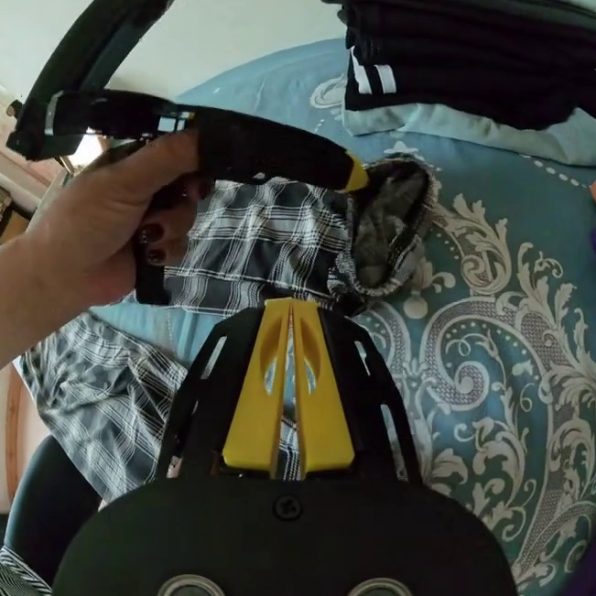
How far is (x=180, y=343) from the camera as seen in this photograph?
0.248 metres

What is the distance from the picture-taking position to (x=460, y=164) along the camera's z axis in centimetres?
20.4

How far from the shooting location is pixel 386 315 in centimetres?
18.4

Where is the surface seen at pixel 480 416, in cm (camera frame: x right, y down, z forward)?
(12.1, 7.6, 13.4)

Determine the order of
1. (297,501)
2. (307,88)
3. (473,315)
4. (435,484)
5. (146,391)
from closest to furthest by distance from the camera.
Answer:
(297,501) → (435,484) → (473,315) → (146,391) → (307,88)

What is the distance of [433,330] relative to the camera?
167 millimetres

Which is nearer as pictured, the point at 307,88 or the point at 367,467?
the point at 367,467

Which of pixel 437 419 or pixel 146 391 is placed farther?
pixel 146 391

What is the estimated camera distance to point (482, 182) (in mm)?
190

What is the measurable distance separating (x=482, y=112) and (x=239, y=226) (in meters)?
0.289

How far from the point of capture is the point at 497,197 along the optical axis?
0.589 ft

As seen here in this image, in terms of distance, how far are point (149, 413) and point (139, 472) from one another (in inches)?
2.64

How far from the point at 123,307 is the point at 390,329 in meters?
0.343

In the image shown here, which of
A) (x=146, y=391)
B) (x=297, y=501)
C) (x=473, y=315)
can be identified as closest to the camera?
(x=297, y=501)

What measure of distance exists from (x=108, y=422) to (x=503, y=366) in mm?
397

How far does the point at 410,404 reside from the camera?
15.6 centimetres

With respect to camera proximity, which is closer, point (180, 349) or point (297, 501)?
point (297, 501)

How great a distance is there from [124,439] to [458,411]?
0.319m

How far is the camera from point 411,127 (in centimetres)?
22.8

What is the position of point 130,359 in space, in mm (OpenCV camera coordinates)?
(-193, 69, 254)

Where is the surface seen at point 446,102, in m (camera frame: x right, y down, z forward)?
(0.147, -0.193, 0.188)

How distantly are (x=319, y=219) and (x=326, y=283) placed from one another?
6.5cm

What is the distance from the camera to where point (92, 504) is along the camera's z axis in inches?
10.52
